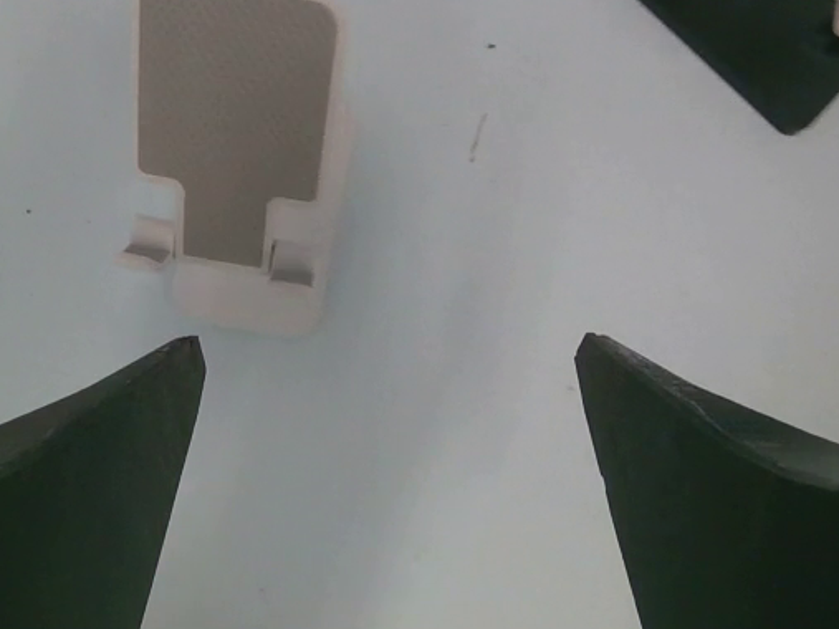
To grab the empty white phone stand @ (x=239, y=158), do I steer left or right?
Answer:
left
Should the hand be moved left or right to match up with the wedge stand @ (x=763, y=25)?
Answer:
right
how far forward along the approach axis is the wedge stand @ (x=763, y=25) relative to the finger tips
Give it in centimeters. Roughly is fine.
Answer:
21 centimeters
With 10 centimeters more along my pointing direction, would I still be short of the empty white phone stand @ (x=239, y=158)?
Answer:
no
